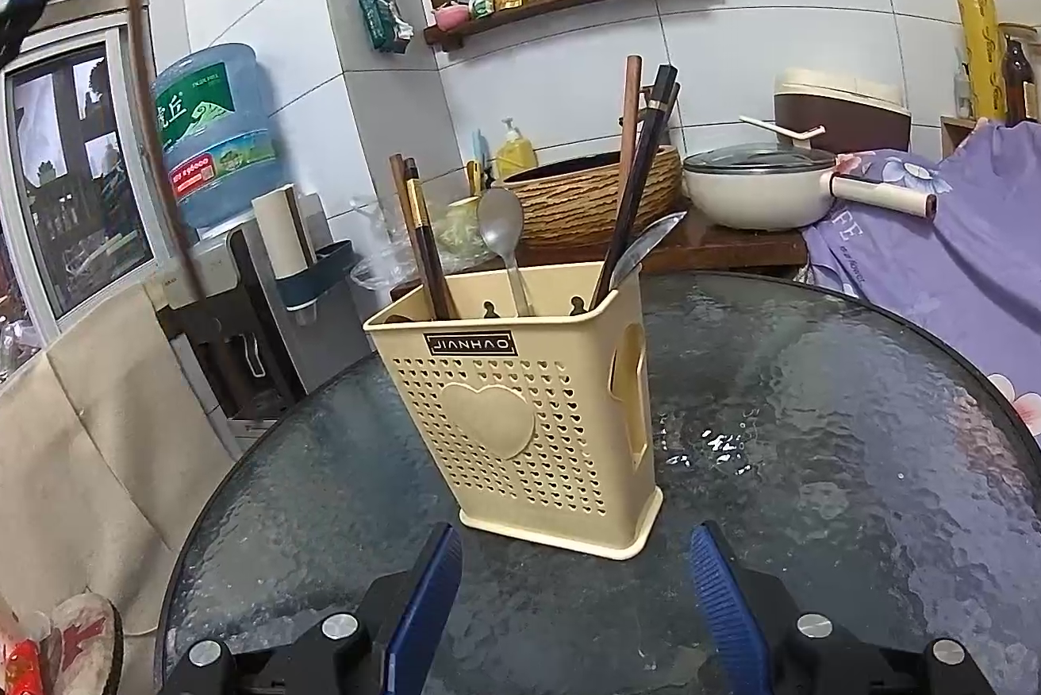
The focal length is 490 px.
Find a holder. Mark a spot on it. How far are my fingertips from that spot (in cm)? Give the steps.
Where the fingertips would meet: at (577, 538), depth: about 12.9 cm
Holder: at (528, 411), depth: about 23.6 cm
Ahead = object depth - fingertip depth = 23.6 - 12.9 = 10.7 cm
Right of the fingertips: about -2.3 cm
Down from the fingertips: about -3.2 cm
Total distance = sqrt(ahead^2 + right^2 + down^2) = sqrt(10.7^2 + (-2.3)^2 + (-3.2)^2) = 11.4 cm
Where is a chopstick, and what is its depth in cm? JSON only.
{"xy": [634, 60], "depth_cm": 20.4}
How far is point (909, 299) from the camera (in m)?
0.593
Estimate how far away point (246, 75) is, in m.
0.674
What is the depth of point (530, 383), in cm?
22.3
